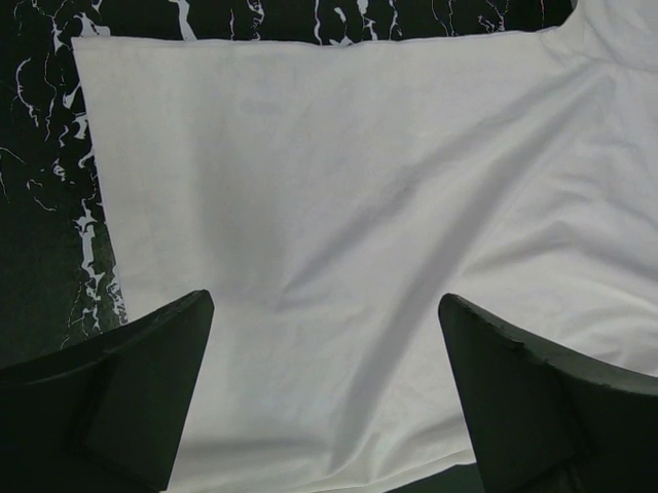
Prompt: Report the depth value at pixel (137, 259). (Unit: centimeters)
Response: roughly 26.8 centimeters

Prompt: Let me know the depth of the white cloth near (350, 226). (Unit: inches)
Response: roughly 12.0 inches

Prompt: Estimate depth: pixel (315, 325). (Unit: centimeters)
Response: roughly 30.6 centimeters

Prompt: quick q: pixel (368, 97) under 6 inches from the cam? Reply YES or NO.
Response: NO

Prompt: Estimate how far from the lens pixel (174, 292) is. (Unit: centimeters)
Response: roughly 27.6 centimeters

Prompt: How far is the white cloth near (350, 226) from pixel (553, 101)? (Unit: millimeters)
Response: roughly 211 millimeters

